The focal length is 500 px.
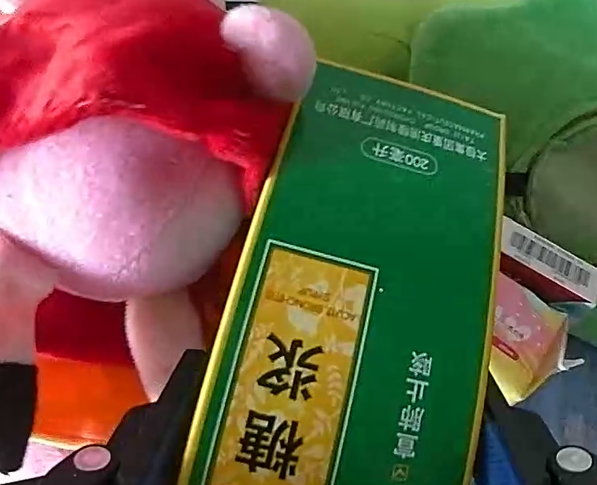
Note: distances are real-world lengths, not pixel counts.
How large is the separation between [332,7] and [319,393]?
172 mm

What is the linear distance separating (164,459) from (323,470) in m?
0.028

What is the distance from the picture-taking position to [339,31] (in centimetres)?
19.5

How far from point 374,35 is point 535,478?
177mm

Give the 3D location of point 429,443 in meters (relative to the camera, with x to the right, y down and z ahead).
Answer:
(0.025, 0.039, 0.088)

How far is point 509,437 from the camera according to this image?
0.083m

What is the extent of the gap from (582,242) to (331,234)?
0.159 metres

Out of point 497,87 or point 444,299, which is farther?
point 497,87

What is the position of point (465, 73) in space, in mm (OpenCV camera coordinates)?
(69, -70, 190)

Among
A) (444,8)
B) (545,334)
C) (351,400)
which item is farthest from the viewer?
(444,8)

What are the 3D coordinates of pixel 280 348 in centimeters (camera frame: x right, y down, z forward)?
(-0.3, 2.0, 9.2)

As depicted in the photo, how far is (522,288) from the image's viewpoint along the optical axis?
0.171 metres

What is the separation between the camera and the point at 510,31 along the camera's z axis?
0.627 ft

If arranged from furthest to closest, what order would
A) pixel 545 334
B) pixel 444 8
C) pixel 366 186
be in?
pixel 444 8, pixel 545 334, pixel 366 186

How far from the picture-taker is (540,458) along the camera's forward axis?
7.6cm

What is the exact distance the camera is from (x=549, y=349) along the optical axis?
0.527ft

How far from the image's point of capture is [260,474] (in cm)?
8.1

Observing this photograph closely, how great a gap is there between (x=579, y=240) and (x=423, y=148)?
13.1cm

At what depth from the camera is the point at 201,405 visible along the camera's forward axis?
86 mm

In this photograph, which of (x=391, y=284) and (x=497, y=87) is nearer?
(x=391, y=284)

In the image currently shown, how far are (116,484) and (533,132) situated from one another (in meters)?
0.197

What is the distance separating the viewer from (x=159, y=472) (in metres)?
0.079
